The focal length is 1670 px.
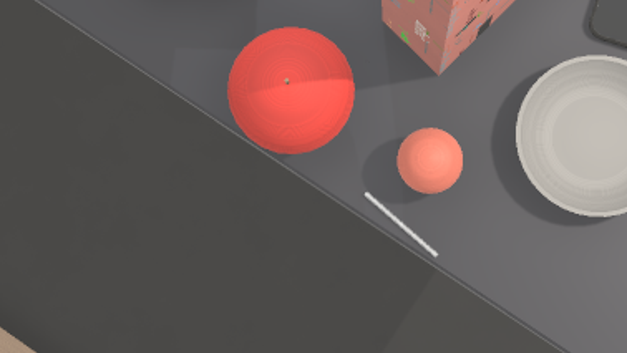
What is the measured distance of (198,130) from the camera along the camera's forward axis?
6.578ft

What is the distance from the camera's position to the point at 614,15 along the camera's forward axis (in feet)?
3.644

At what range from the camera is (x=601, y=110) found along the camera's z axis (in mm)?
1110

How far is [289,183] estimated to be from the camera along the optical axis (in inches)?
78.53

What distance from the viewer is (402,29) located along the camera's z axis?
1.082 meters
